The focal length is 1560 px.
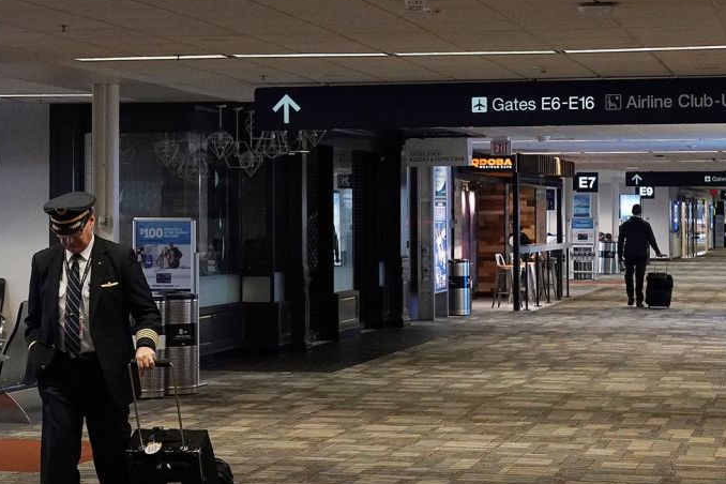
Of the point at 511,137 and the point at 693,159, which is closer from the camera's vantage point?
the point at 511,137

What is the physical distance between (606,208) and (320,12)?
128 feet

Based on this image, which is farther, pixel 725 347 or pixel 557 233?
pixel 557 233

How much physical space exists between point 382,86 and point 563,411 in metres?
3.54

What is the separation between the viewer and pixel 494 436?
34.3ft

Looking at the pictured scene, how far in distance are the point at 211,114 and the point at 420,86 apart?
11.6 ft

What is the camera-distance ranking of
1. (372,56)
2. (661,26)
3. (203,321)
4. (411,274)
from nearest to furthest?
(661,26) < (372,56) < (203,321) < (411,274)

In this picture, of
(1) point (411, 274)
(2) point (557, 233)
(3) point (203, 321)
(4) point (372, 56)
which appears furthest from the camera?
(2) point (557, 233)

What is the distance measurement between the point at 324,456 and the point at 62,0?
3.16 metres

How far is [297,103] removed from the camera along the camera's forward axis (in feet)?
45.0

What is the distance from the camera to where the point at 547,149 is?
93.7ft

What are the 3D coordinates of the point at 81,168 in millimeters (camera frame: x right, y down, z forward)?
(-2975, -777, 16357)

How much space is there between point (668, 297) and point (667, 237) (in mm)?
27737

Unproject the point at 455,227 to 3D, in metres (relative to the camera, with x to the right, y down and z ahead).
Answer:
(1.51, -0.24, 25.62)

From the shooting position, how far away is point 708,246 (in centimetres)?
7335

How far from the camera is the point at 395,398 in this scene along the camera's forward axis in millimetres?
12773

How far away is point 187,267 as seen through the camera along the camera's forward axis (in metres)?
14.3

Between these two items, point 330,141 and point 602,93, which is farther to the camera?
point 330,141

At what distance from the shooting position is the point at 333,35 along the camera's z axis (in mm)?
10436

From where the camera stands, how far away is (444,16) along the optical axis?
9464mm

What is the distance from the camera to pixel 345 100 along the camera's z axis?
13702mm

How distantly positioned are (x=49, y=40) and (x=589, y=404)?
198 inches

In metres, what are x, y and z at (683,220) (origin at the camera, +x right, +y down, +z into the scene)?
(12.47, -0.86, 61.41)
